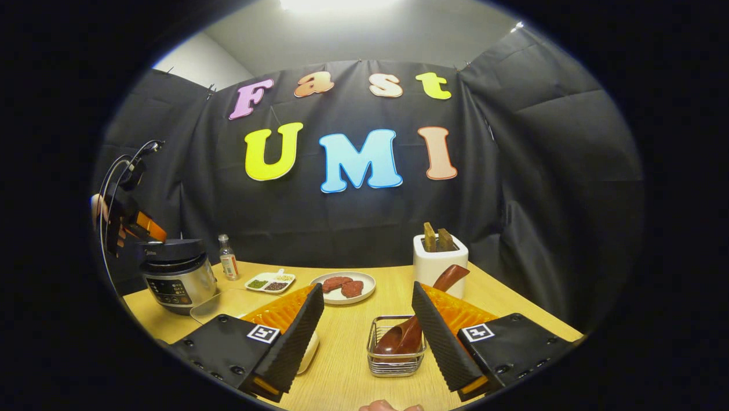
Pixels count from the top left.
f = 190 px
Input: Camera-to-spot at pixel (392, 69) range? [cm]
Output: Estimated at 88.4 centimetres.
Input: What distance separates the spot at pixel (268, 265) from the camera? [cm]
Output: 72.8 centimetres or so.
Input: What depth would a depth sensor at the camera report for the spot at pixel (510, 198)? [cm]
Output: The spot at pixel (510, 198) sits about 71.1 centimetres away.
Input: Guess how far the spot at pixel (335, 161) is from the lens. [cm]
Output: It's about 79.0 centimetres away.
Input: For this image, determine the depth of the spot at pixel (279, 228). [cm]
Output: Somewhere near 77.2 centimetres.
